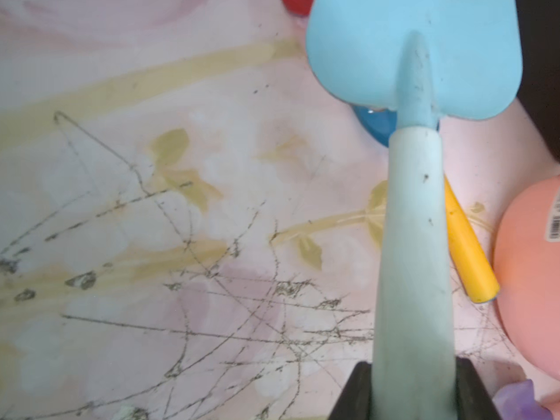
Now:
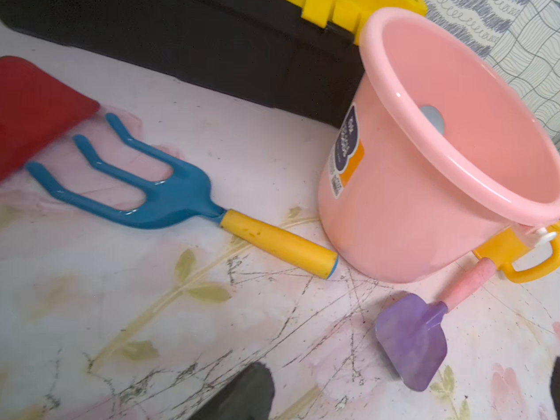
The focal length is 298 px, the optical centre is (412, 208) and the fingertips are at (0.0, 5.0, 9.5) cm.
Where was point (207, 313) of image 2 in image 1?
[371, 256]
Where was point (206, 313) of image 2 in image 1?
[370, 256]
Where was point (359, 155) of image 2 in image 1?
out of view
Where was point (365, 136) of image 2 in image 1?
out of view
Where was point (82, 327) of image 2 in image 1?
[286, 194]
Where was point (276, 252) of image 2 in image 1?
[450, 242]
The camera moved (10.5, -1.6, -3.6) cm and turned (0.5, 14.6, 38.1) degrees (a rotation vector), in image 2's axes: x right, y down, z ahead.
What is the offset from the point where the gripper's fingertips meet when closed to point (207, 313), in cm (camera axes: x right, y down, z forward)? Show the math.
Same point in image 1: (371, 256)
Lens distortion: small
With the camera's turn undone = (371, 256) rotated by (-0.5, -14.6, -38.1) degrees = (338, 302)
Shift in x = 338 - 207 = 131 px
Pixels from centre = 338 - 412 = -74 px
Depth = (focal length * move right - pixels from centre * move ahead) / shift = (298 * 10.5 - (-74) * (-3.6)) / 131 = (3129 - 266.4) / 131 = 2862.6 / 131 = 21.9 cm
Right of the camera: about -15.1 cm
Down from the camera: about 7.2 cm
From the fingertips = (right, down, depth) - fingertips = (-15.1, 7.2, 21.9) - (0.0, 5.0, 9.5) = (-15.1, 2.2, 12.4) cm
Between the fingers? no
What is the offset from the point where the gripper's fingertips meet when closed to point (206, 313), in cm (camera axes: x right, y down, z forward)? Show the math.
Same point in image 1: (370, 256)
Lens distortion: small
With the camera's turn undone = (370, 256) rotated by (-0.5, -14.6, -38.1) degrees = (337, 303)
Shift in x = 337 - 206 = 131 px
Pixels from centre = 337 - 412 = -75 px
Depth = (focal length * move right - pixels from centre * move ahead) / shift = (298 * 10.5 - (-75) * (-3.6)) / 131 = (3129 - 270) / 131 = 2859 / 131 = 21.8 cm
Right of the camera: about -15.0 cm
Down from the camera: about 7.2 cm
From the fingertips = (right, down, depth) - fingertips = (-15.0, 7.2, 21.8) - (0.0, 5.0, 9.5) = (-15.0, 2.2, 12.3) cm
Between the fingers? no
